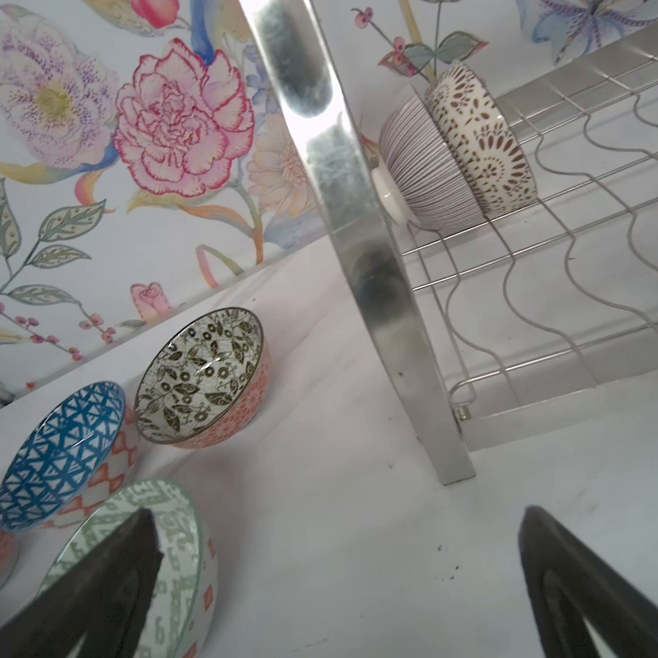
Q1. Estimate the distance between the fingertips and the green bowl @ [183, 547].
A1. Approximately 20.7 centimetres

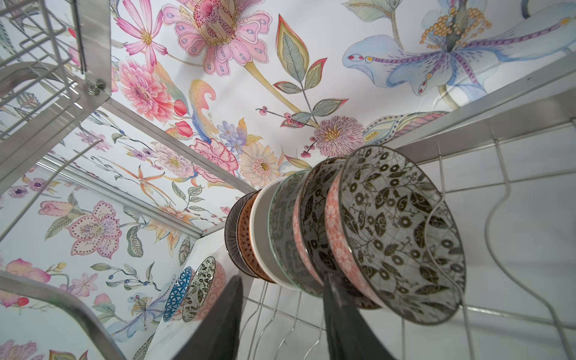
Q2. Estimate the distance between the fingertips and the end bowl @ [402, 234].
A2. Approximately 14.0 centimetres

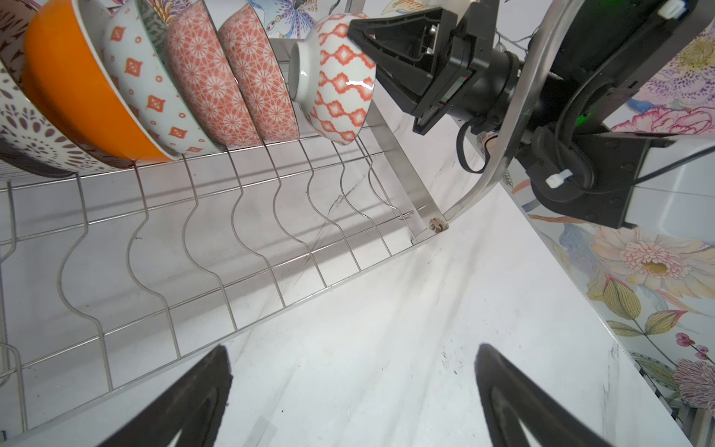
Q3. Estimate the distance between the fingertips and the pink-patterned bowls @ [201, 70].
A3. Approximately 19.5 centimetres

